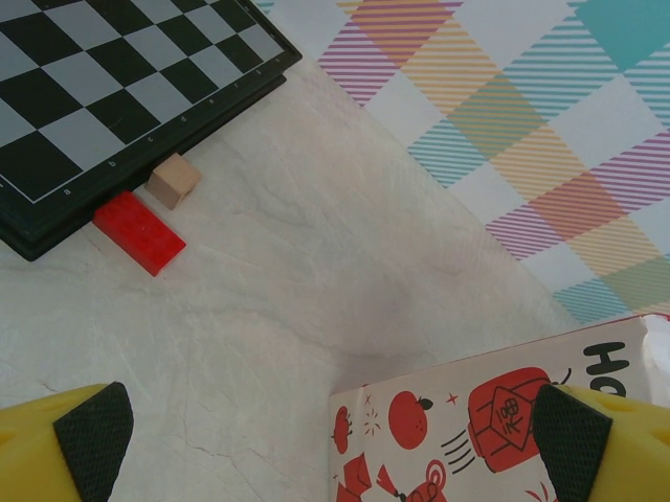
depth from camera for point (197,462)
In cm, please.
29.3 cm

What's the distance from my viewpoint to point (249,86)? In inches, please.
16.4 in

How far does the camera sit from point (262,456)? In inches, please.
12.6 in

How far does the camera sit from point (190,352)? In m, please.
0.320 m

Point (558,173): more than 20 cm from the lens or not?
yes

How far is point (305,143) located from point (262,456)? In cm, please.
33.6 cm

